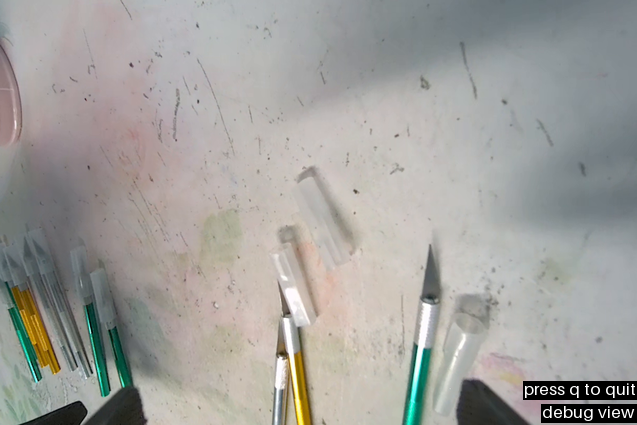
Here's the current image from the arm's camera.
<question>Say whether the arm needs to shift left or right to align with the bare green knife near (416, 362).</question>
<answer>Right.</answer>
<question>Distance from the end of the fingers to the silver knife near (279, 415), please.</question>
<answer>13.9 cm.</answer>
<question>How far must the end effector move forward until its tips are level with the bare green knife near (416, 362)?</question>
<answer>4.7 cm.</answer>
